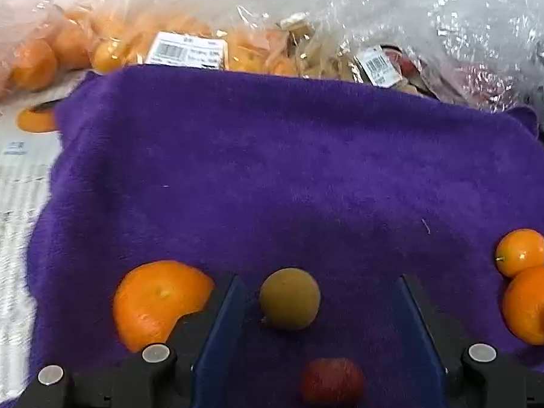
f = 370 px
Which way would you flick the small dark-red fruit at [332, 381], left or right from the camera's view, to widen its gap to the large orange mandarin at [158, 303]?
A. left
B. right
B. right
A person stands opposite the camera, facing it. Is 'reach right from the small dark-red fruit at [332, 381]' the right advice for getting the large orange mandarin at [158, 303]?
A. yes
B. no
A. yes
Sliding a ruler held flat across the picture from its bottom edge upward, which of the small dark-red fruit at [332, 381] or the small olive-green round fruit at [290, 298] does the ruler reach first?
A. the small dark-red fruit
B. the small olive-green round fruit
A. the small dark-red fruit
